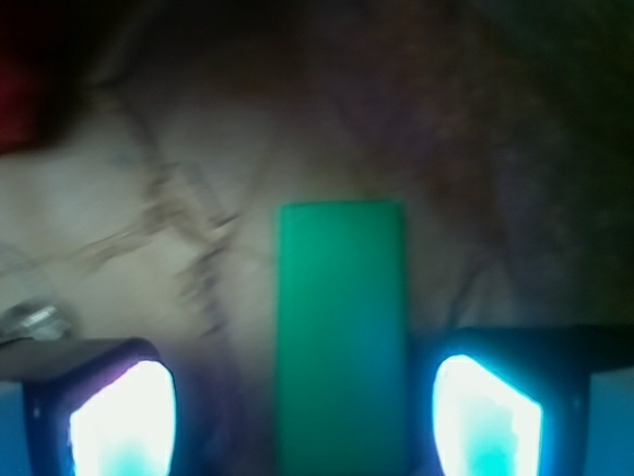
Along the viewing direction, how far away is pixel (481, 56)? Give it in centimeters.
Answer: 10.9
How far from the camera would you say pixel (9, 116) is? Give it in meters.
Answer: 0.078
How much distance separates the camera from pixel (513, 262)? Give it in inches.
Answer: 4.0
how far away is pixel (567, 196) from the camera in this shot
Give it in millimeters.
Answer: 105
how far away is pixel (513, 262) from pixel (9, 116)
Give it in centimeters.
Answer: 13.7
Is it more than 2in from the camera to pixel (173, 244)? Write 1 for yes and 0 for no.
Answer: 1
